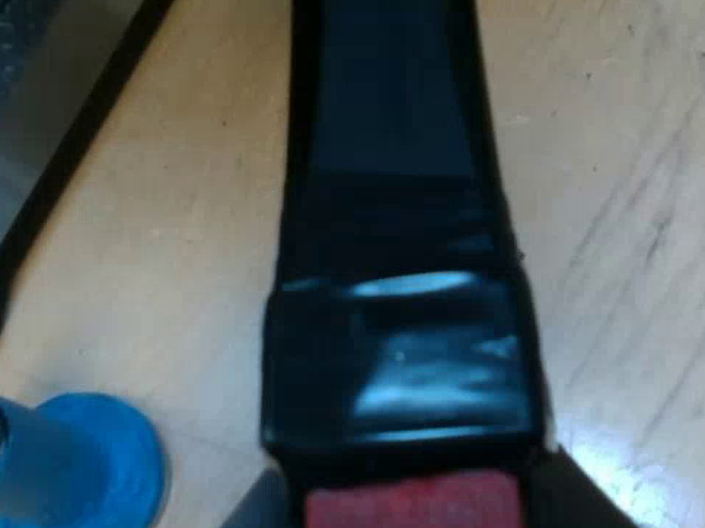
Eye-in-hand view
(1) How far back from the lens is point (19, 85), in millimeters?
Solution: 261
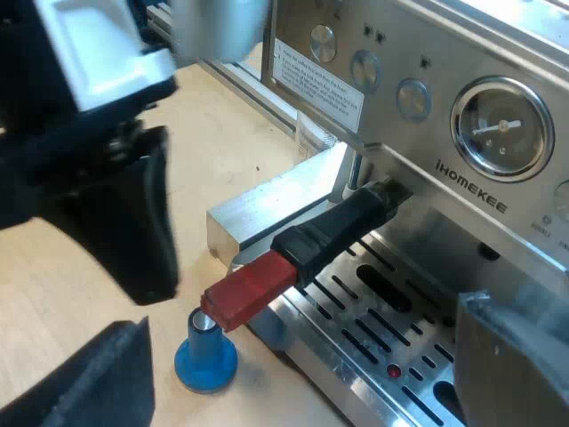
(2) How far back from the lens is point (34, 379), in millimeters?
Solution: 435
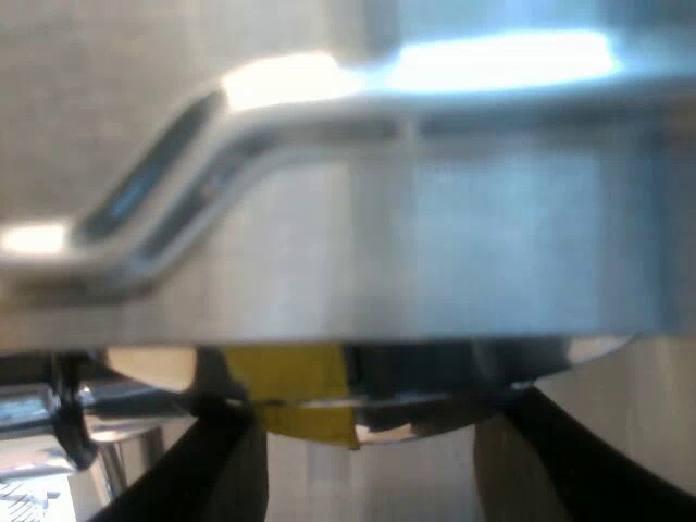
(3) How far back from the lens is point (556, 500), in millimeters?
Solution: 80
